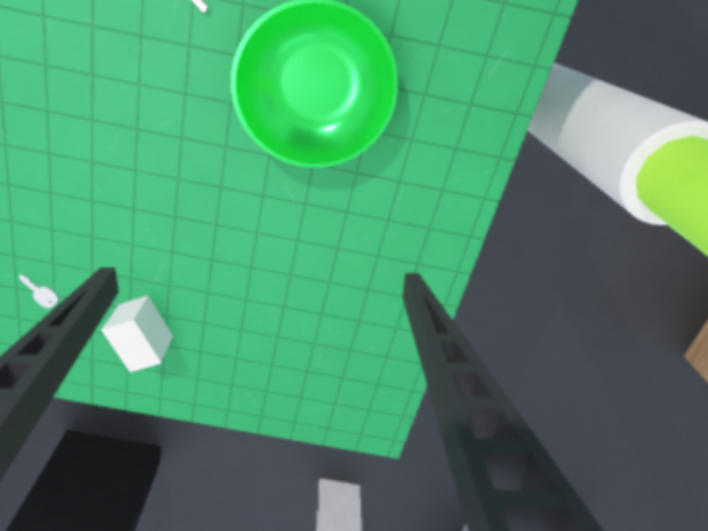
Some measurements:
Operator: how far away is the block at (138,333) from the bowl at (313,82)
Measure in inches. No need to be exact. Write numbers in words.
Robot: Eleven inches
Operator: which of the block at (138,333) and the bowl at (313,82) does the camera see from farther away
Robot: The block
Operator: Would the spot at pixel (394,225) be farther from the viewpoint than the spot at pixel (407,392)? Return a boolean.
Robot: False
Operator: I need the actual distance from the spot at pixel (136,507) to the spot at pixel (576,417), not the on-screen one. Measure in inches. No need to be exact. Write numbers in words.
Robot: Sixty-one inches
